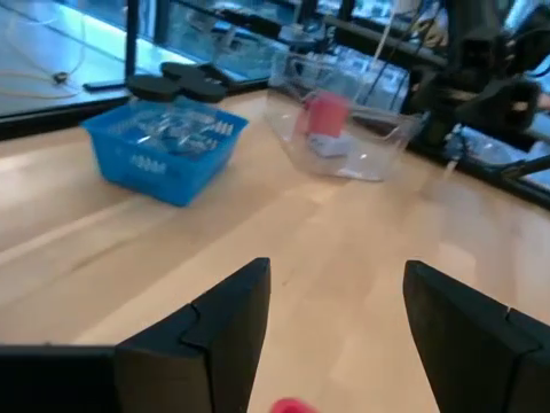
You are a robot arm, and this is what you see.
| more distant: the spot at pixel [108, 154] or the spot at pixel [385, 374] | the spot at pixel [108, 154] |
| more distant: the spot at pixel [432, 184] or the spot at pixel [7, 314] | the spot at pixel [432, 184] |
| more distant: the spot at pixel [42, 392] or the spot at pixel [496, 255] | the spot at pixel [496, 255] |
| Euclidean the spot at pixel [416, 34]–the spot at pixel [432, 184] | 78.6 centimetres |
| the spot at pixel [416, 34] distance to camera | 116.0 centimetres |
